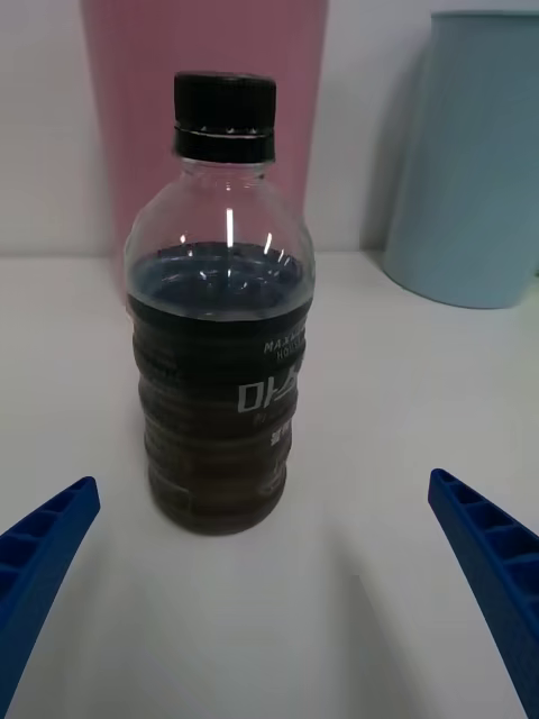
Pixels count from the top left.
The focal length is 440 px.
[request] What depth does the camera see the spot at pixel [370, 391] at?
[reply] Around 12.0 inches.
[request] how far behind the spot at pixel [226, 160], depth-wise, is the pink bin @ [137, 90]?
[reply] Around 4.8 inches.
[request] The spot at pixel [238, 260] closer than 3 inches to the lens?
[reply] No.
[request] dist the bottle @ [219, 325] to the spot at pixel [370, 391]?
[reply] Around 7.5 inches.
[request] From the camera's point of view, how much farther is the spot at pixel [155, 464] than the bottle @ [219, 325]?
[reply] Around 2.3 inches.
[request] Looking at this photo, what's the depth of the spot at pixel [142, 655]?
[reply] Around 6.3 inches.
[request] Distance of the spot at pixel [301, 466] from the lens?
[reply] Around 9.5 inches.
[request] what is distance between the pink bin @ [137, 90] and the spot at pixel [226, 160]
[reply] Around 6.6 inches.
